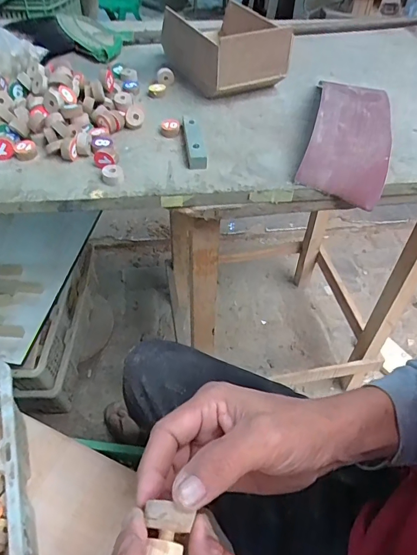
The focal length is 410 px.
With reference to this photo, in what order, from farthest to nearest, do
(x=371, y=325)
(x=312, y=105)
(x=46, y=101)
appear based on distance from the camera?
(x=371, y=325) > (x=312, y=105) > (x=46, y=101)

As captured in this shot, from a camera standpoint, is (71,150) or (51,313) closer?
(71,150)

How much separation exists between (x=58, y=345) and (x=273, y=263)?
747 millimetres

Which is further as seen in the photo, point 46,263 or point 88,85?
point 46,263

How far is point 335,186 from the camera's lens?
0.475m

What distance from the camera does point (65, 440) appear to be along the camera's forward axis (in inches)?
28.56

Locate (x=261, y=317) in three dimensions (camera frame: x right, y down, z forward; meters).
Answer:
(0.167, 0.127, 1.304)

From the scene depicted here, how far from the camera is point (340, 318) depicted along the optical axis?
1.290 m

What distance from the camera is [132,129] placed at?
21.31 inches

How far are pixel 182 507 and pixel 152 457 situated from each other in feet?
0.126

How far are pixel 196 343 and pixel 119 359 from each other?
48.9 centimetres

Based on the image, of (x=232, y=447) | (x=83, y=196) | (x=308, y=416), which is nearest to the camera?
(x=232, y=447)

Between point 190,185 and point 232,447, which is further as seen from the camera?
point 190,185

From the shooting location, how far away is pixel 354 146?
49.1 centimetres

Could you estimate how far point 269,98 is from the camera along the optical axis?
622 millimetres

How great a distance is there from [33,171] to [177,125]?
18.5cm

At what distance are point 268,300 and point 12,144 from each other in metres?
0.997

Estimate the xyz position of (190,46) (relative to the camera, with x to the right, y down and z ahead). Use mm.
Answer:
(-27, -343, 611)

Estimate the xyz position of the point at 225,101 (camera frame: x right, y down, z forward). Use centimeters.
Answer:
(2.5, -26.0, 61.0)

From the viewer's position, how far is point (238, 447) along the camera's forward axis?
0.223 m

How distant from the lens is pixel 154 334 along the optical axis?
1.247 metres

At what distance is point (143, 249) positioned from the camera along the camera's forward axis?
1479 millimetres

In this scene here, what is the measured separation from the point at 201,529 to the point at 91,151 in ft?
1.397
